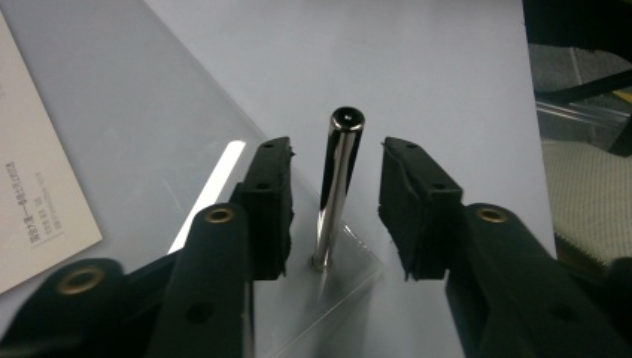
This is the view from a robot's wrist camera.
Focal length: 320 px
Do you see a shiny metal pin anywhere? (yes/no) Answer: Yes
